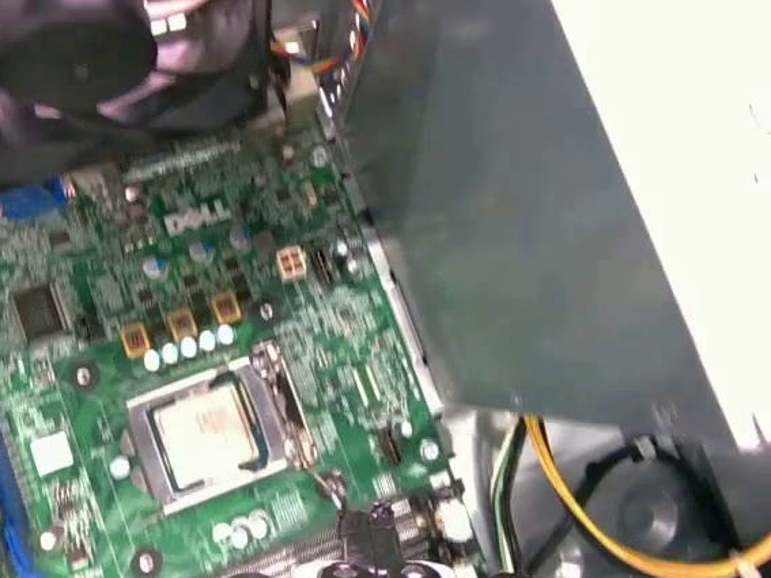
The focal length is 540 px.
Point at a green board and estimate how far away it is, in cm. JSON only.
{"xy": [214, 215], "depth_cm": 22.4}
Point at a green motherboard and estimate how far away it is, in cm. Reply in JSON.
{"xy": [195, 361], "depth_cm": 21.5}
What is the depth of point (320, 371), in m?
0.222
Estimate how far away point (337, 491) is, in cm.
21.7
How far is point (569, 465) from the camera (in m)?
0.242
